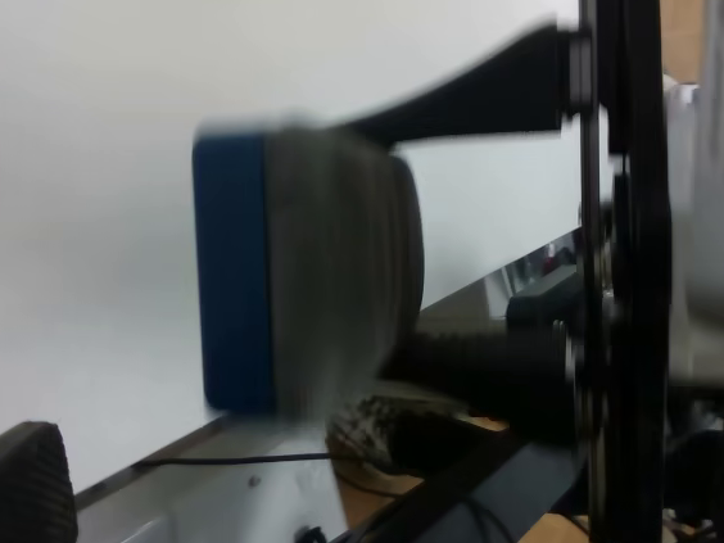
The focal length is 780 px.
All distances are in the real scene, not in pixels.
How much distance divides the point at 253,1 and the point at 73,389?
234 millimetres

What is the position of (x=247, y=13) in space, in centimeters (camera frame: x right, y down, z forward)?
(-6.4, -14.3, 44.1)

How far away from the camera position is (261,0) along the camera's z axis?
1.475 feet

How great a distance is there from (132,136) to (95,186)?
33mm

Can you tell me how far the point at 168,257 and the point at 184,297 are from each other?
0.86 inches

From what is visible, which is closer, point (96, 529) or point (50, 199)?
point (50, 199)

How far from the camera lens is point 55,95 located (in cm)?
35.7

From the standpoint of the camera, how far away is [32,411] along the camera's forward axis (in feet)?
1.117

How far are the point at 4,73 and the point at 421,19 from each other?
30.8cm

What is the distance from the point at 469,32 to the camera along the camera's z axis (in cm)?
60.3

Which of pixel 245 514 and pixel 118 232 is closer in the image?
pixel 118 232

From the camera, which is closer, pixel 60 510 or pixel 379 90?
pixel 60 510

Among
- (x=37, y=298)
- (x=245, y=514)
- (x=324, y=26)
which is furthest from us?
(x=245, y=514)

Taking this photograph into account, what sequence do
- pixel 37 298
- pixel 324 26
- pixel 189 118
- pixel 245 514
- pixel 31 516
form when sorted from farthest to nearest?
pixel 245 514 > pixel 324 26 > pixel 189 118 > pixel 37 298 > pixel 31 516

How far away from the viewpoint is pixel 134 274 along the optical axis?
0.380 m

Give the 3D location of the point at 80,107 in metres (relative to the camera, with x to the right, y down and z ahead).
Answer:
(-0.129, -0.075, 0.365)

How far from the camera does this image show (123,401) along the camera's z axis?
0.372 m

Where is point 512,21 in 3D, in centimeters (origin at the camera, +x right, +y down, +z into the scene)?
(12.4, -20.6, 65.0)

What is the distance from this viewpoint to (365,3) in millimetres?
515

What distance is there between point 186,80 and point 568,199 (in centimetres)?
40.6

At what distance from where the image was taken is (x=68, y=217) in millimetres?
357

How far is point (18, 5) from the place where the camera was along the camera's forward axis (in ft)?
1.137

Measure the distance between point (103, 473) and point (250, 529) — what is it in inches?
11.11
